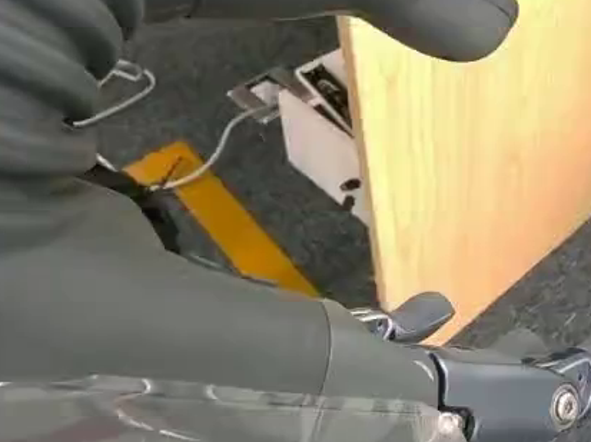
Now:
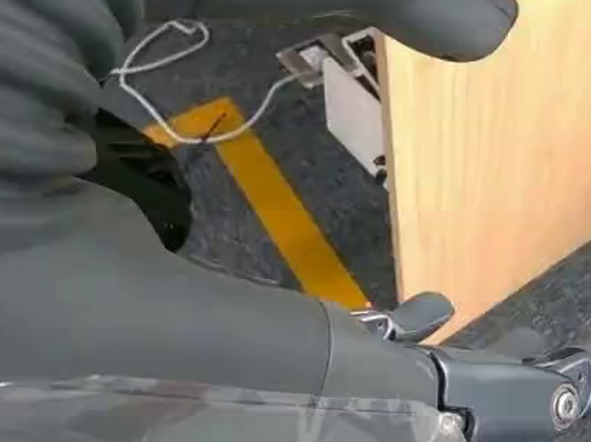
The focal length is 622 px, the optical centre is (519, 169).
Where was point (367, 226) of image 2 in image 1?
[339, 254]
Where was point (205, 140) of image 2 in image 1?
[163, 186]
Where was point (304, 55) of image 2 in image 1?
[255, 91]
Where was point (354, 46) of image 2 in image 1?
[308, 76]
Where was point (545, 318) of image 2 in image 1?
[526, 322]
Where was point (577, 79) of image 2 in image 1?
[535, 84]
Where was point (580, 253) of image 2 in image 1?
[553, 256]
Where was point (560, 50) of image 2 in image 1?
[517, 57]
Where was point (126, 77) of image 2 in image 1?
hidden
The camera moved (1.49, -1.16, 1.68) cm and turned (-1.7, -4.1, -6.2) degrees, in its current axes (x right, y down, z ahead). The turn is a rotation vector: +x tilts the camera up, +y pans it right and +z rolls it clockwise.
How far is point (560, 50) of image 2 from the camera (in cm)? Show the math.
Match in image 1: (517, 57)
Lens distortion: small
Corrected for the turn = (517, 57) rotated by (1.7, 4.1, 6.2) degrees = (575, 40)
Shift in x = 575 - 560 = 15 px
Pixels from centre = 575 - 519 = 56 px
Depth = (focal length * move right - pixels from centre * move ahead) / shift = (622 * 1.49 - 56 * 1.68) / 15 = (926.78 - 94.08) / 15 = 832.7 / 15 = 55.5 cm
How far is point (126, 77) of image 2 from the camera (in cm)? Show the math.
Match in image 1: hidden, so can't triangulate
Estimated depth ≈ 97.0 cm
